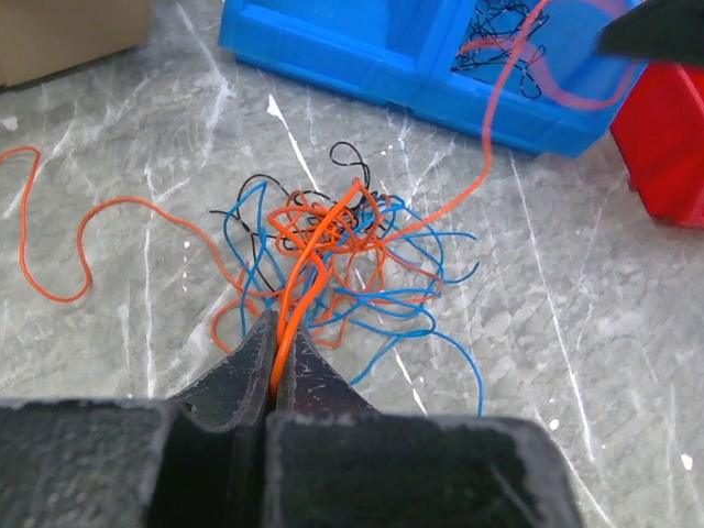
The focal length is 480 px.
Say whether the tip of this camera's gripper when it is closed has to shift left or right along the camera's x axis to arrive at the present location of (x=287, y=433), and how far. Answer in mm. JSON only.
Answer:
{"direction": "right", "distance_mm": 17}

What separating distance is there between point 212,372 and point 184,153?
25.7 centimetres

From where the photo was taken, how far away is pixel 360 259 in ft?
1.069

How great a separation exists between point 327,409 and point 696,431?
1.296 ft

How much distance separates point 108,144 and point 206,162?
63mm

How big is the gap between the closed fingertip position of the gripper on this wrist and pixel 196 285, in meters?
0.146

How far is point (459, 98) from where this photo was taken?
369 mm

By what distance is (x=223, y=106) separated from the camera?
13.49 inches

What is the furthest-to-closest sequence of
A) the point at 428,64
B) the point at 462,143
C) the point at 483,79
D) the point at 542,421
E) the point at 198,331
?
the point at 483,79 → the point at 462,143 → the point at 428,64 → the point at 542,421 → the point at 198,331

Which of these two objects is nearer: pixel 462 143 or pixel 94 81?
pixel 94 81

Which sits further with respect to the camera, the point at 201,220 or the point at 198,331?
the point at 201,220

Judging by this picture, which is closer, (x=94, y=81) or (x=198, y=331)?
(x=198, y=331)

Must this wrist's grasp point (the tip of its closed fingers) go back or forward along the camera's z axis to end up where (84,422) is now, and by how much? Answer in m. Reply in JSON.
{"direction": "back", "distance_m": 0.116}

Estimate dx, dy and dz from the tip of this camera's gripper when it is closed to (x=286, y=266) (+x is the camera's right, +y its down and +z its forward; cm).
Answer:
(-2.1, -1.7, 15.5)

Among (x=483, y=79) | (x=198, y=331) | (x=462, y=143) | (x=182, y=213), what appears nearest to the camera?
(x=198, y=331)

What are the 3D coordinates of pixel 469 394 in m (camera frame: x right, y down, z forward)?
(0.074, 0.083, 0.310)

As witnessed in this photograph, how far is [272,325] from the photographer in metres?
0.126

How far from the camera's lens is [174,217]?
289 millimetres

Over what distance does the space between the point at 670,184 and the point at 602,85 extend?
123 millimetres

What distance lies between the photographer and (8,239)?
246 millimetres

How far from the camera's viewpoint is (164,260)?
274mm

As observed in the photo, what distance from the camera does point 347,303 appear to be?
1.006ft

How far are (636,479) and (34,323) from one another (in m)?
0.381

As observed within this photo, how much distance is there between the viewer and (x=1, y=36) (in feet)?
0.806

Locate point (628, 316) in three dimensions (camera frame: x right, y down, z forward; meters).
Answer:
(0.216, 0.041, 0.394)

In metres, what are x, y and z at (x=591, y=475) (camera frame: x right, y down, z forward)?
(0.151, 0.135, 0.316)

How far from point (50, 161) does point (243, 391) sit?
26.8cm
